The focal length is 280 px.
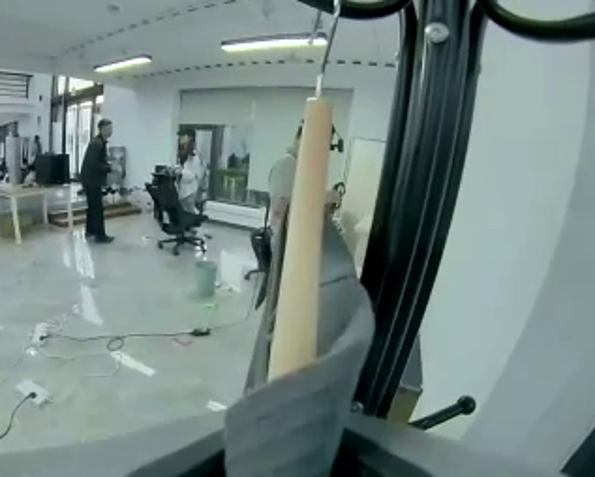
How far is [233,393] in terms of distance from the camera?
4.811ft

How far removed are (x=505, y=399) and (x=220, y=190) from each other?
476.7 centimetres

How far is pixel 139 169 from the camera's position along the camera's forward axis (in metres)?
4.786

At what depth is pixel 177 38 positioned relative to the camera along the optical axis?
3.368 metres

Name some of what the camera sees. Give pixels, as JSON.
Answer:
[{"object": "grey fabric", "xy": [291, 436]}]

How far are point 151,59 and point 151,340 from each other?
4019 millimetres

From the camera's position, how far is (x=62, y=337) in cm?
156.3

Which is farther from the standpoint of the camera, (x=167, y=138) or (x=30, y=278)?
(x=167, y=138)

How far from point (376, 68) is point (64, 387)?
4.958 m

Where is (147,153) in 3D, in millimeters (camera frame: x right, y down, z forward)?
(-2706, -1583, 4702)

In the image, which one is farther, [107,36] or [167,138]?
[167,138]

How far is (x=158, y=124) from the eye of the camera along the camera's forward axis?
457.3 cm

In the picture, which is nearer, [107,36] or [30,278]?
[30,278]

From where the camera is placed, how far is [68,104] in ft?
13.957

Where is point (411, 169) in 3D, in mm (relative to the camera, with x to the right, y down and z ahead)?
(68, -41, 160)

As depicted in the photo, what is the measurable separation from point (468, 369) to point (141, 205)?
554.1 centimetres

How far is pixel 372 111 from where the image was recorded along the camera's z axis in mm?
4001

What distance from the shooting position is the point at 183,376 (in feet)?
4.985
